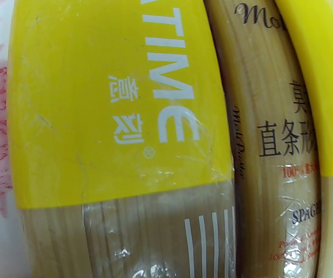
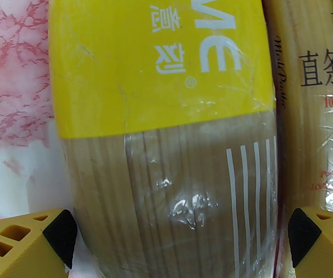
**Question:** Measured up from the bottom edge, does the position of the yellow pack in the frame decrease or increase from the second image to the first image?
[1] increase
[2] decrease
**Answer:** 2

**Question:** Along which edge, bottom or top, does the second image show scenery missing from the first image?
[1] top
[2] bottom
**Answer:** 2

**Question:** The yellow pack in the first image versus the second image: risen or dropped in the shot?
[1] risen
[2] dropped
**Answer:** 2

